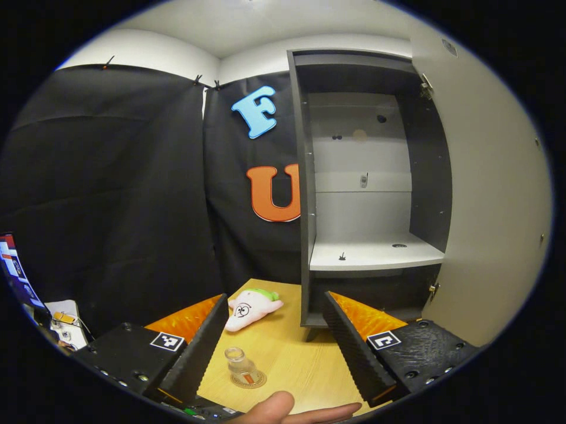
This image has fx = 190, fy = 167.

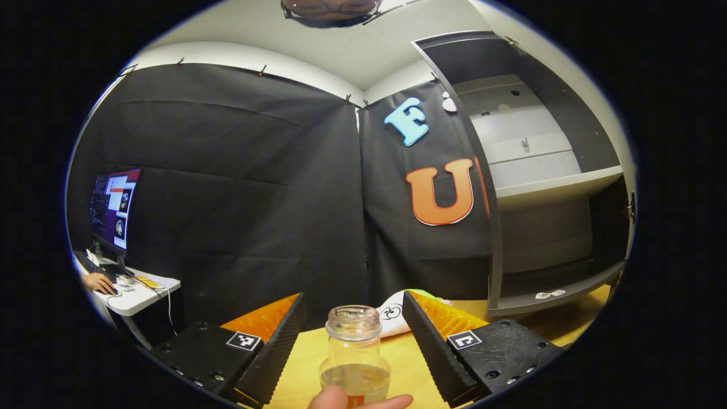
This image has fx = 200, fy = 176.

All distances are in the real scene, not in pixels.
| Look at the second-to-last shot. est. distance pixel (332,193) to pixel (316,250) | 227 millimetres |
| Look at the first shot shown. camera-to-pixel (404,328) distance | 64 millimetres |
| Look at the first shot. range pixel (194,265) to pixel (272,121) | 933 millimetres |
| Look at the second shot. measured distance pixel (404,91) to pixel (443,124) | 429 millimetres |
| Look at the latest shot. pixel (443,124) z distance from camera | 798 millimetres |
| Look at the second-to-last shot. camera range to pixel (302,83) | 390 millimetres |
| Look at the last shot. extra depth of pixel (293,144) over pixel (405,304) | 692 millimetres |
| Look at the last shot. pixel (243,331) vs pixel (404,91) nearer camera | pixel (243,331) |
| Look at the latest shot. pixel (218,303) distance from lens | 452 millimetres |
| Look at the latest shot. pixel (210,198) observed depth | 545 millimetres |
